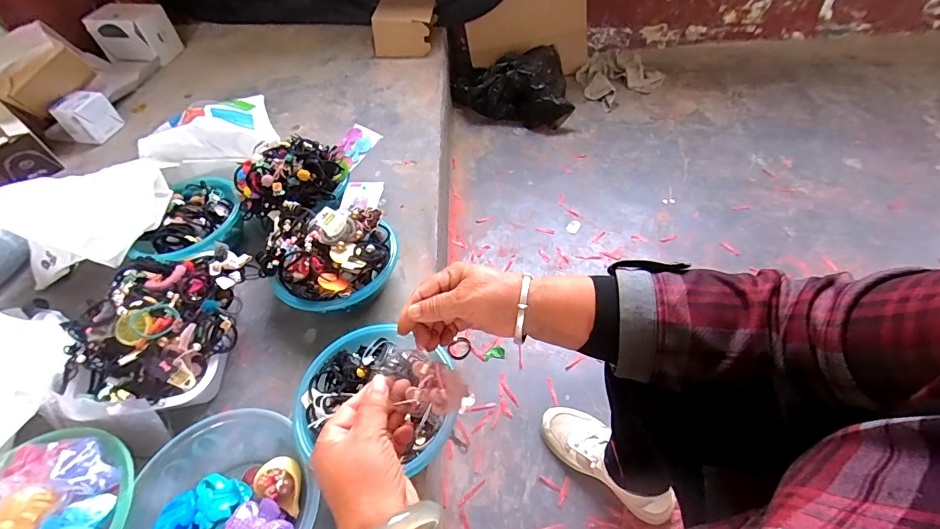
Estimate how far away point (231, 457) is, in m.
0.51
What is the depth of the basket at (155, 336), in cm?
68.3
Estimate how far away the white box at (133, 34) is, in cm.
143.0
